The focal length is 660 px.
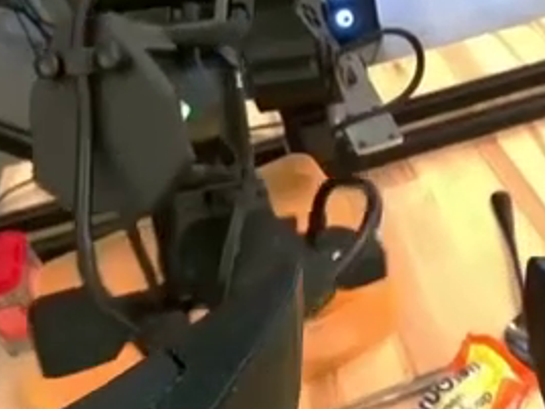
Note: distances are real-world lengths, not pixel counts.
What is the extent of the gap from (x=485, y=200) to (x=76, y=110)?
1.424 feet

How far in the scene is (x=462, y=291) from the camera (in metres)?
0.53

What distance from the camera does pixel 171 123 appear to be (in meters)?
0.25

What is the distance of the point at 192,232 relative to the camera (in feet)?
1.07

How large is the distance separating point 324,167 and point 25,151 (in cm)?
26.8

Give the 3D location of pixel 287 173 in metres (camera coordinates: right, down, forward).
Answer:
(0.017, -0.030, 0.653)

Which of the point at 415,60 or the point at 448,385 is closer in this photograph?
the point at 448,385

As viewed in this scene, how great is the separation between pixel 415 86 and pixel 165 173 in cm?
48.9

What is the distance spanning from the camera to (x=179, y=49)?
288 millimetres

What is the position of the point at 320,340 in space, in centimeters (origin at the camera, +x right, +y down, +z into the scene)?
(3.9, 10.6, 52.4)

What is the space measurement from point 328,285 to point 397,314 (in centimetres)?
22.9

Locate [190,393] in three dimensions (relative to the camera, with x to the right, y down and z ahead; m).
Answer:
(-0.008, 0.018, 0.067)

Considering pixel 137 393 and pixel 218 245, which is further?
pixel 218 245

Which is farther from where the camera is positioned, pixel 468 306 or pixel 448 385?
pixel 468 306

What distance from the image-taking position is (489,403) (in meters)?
0.41

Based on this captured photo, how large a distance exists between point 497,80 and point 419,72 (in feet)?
0.29

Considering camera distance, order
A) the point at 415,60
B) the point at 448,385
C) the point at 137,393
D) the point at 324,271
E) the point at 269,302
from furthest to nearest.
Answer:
the point at 415,60 > the point at 448,385 > the point at 324,271 > the point at 269,302 > the point at 137,393

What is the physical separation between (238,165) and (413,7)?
8.540 ft

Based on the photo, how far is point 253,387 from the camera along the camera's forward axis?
0.07m

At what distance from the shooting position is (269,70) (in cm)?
56.2

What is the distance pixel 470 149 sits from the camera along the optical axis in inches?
25.74

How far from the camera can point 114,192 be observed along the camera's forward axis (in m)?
0.26

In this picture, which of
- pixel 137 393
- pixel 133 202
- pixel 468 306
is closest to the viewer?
pixel 137 393
